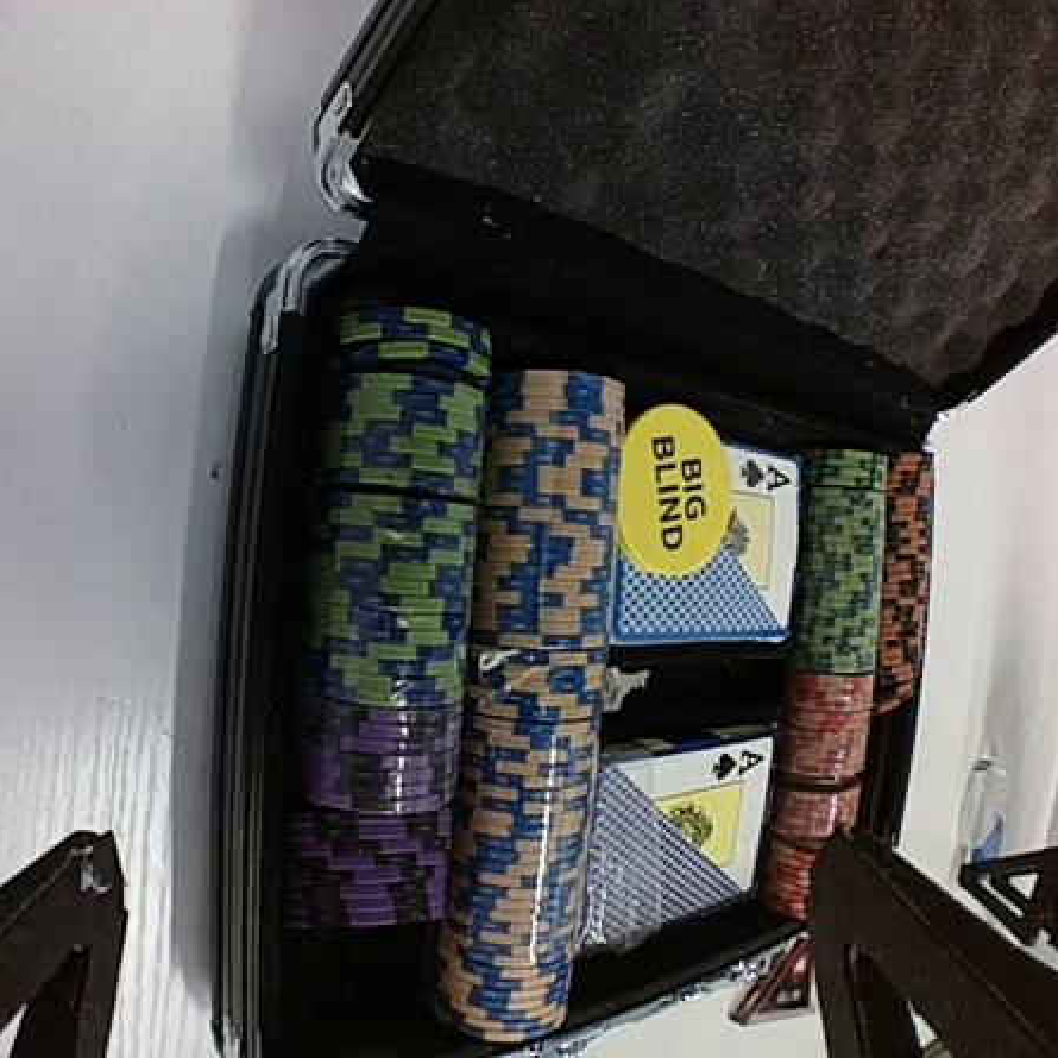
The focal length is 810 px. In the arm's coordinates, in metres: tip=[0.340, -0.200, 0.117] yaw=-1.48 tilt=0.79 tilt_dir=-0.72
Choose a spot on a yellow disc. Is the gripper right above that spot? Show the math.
Yellow disc: at (674, 474)
Where the gripper would land: (243, 750)
Gap right in the image ≈ 0.124 m
Gap up in the image ≈ 0.062 m
Image right, in the arm's axes = (cos(yaw), sin(yaw)) = (cos(-1.48), sin(-1.48)) = (0.091, -0.996)
Image up, in the arm's axes = (-sin(yaw), cos(yaw)) = (0.996, 0.091)
Move = gap right · image right + gap up · image up = 0.124 · (0.091, -0.996) + 0.062 · (0.996, 0.091) = (0.073, -0.118) m
New position = tip + move = (0.340, -0.200) + (0.073, -0.118) = (0.413, -0.318) m
Distance to move = √(0.073² + (-0.118)²) = 0.139 m
Lined up (within 0.02 m)? 0.139 ≥ 0.02, so no
